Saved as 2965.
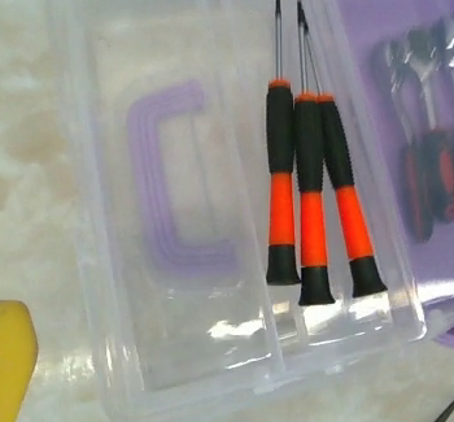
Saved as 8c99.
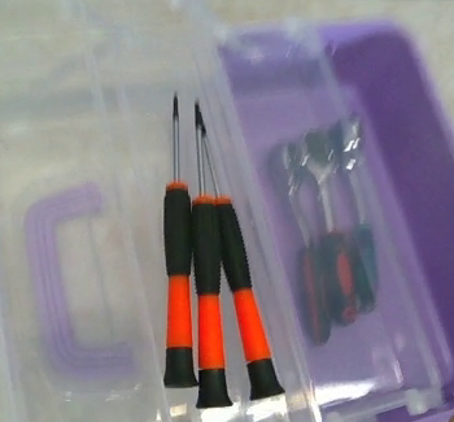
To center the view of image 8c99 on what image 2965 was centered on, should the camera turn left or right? left
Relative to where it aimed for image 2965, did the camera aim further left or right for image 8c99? right
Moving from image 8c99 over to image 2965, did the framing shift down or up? down
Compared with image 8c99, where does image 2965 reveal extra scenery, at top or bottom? bottom
